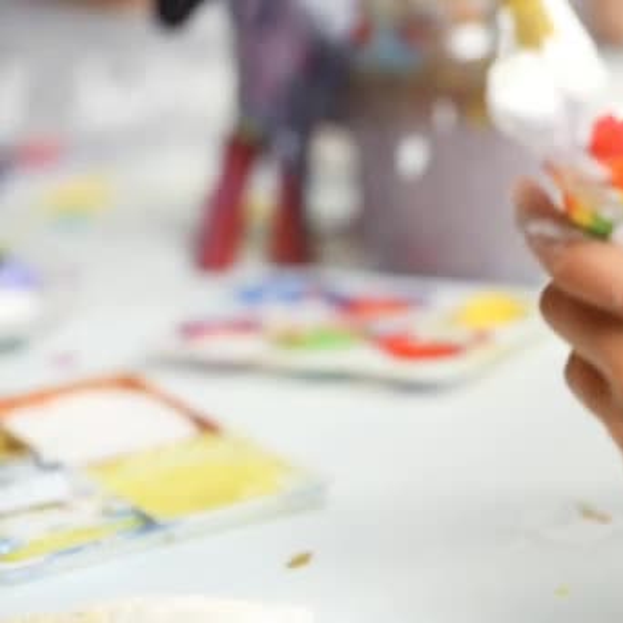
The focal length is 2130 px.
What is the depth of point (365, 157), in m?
1.29
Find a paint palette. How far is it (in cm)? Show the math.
Location: (363, 328)
Edge pixels: (177, 336), (538, 325)
Span in the image = √((538 - 177)² + (336 - 325)²) = 361 px
Physical span ≈ 20.0 cm
Distance = focal length · physical span / span in the image = 2130 · 20.0 / 361 = 118.0 cm
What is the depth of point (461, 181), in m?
1.26
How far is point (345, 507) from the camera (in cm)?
97.6
